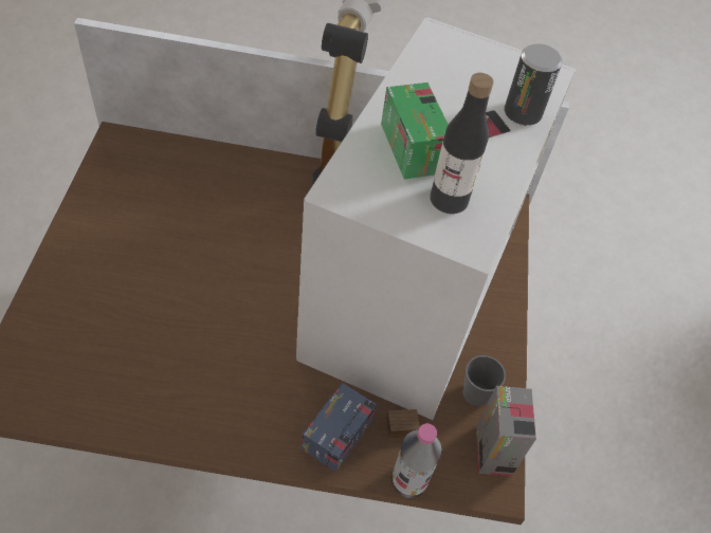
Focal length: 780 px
The block @ (x=402, y=422) — depth, in feet? Roughly is fine.

5 ft

Find the real distance, not the image one, between the can @ (x=532, y=84) and the cup @ (x=484, y=378). Give it in feet. Roughly is fine.

2 ft

Guess how far the can @ (x=532, y=84) is from the lens. Give it in feet. Roughly is fine.

4 ft

What is the distance between the camera and the surface at (x=409, y=54), in feet? Roughly is fine.

5 ft

How much more distant from the viewpoint is the surface at (x=289, y=227) than the box @ (x=414, y=128), in feet? Roughly is fine.

2 ft

Depth check: which is nearer the camera, the surface at (x=89, y=498) or the cup @ (x=484, y=378)?

the cup @ (x=484, y=378)

Along the viewing direction, how far away is the surface at (x=395, y=430), in feet? Roughly is fine.

5 ft

From this vantage point, how far off is the surface at (x=331, y=169), in feet? Roughly is fine.

4 ft

